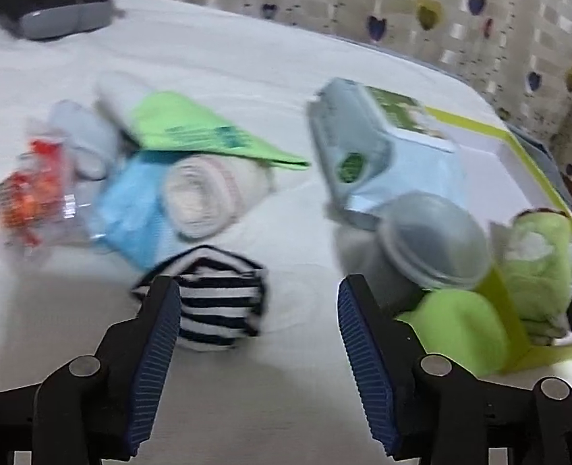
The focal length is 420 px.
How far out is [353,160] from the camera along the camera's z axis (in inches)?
11.66

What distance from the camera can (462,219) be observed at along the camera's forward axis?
241mm

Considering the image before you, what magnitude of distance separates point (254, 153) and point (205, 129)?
0.100 feet

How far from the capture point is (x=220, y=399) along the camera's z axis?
0.614 feet

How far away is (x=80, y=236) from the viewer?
0.20m

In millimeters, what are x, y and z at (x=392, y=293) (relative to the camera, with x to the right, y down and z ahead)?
(59, 35, 225)

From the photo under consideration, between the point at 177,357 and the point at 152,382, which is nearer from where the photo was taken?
the point at 152,382

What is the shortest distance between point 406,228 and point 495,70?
2.860 feet

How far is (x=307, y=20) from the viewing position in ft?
2.43

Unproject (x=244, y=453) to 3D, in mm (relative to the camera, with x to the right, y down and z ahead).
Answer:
(-17, 102, 172)

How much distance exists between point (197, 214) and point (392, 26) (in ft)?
2.25

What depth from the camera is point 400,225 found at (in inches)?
8.77

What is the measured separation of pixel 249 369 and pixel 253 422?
2.9cm

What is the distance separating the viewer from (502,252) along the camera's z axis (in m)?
0.30

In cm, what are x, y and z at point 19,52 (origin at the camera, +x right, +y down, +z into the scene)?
(-27.4, -17.7, 33.3)

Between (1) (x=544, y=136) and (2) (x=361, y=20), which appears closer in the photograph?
(2) (x=361, y=20)

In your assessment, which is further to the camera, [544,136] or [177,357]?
[544,136]

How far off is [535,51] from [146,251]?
0.97m

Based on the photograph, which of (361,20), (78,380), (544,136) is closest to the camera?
(78,380)

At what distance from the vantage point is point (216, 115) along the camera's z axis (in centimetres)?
23.6

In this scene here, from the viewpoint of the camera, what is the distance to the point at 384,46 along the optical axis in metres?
0.74

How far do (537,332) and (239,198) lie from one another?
212 millimetres

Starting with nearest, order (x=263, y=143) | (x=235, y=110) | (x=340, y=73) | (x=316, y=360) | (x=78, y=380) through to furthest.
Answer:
1. (x=78, y=380)
2. (x=316, y=360)
3. (x=263, y=143)
4. (x=235, y=110)
5. (x=340, y=73)
